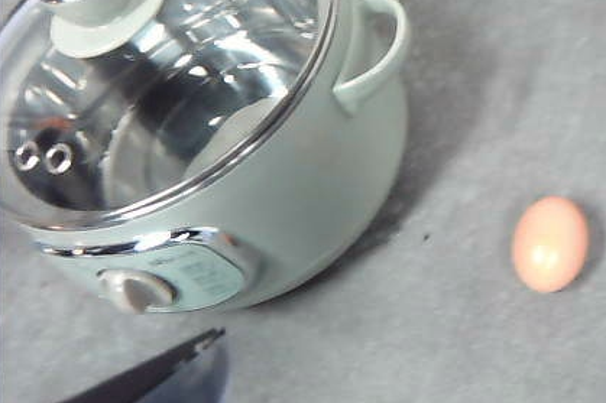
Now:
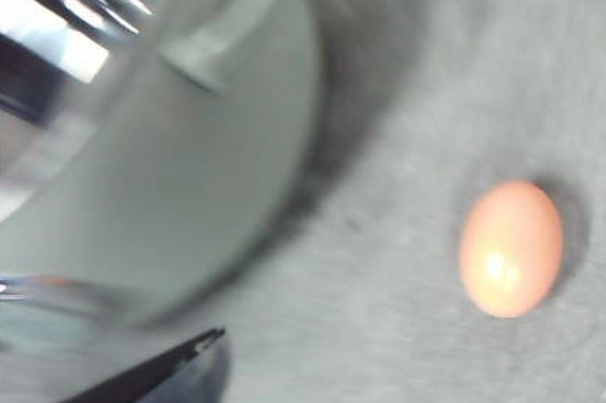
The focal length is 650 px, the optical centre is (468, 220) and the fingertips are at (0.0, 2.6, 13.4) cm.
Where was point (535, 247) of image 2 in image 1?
[569, 239]
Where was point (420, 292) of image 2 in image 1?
[478, 282]
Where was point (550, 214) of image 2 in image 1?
[579, 222]
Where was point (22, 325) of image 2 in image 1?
[195, 271]
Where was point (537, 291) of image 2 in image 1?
[570, 272]
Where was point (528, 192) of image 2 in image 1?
[564, 205]
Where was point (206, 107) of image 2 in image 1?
[345, 129]
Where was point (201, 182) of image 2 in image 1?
[333, 183]
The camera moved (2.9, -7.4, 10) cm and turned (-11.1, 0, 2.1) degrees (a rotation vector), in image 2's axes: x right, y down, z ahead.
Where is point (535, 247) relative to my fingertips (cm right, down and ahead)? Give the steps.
Same point in image 1: (569, 239)
Lens distortion: small
Corrected for the turn = (569, 239) rotated by (11.1, 0, -2.1) degrees = (569, 108)
Disparity in y = 108 - 247 = -139 px
Pixels from centre = 108 - 220 = -112 px
Depth = (focal length × move down - pixels from centre × move ahead) / disparity = (650 × (-7.4) - (-112) × 10) / (-139) = (-4810 - (-1120)) / (-139) = -3690 / (-139) = 26.5 cm
Right of the camera = (x - centre x) × depth / focal length = (535 - 468) × 26.5 / 650 = 2.7 cm
Down from the camera = (y - centre y) × depth / focal length = (247 - 220) × 26.5 / 650 = 1.1 cm
From the fingertips = (right, down, depth) - fingertips = (2.7, 1.1, 26.5) - (0.0, 2.6, 13.4) = (2.7, -1.5, 13.1) cm
Between the fingers? no
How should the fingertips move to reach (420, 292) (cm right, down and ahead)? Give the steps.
Same point in image 1: (478, 282)
Lens distortion: small
Corrected for the turn = (478, 282) rotated by (11.1, 0, -2.1) degrees = (478, 155)
Disparity in y = 155 - 292 = -137 px
Pixels from centre = 155 - 220 = -65 px
Depth = (focal length × move down - pixels from centre × move ahead) / disparity = (650 × (-7.4) - (-65) × 10) / (-137) = (-4810 - (-650)) / (-137) = -4160 / (-137) = 30.4 cm
Right of the camera = (x - centre x) × depth / focal length = (420 - 468) × 30.4 / 650 = -2.2 cm
Down from the camera = (y - centre y) × depth / focal length = (292 - 220) × 30.4 / 650 = 3.4 cm
From the fingertips = (right, down, depth) - fingertips = (-2.2, 3.4, 30.4) - (0.0, 2.6, 13.4) = (-2.2, 0.8, 17.0) cm
Between the fingers? no
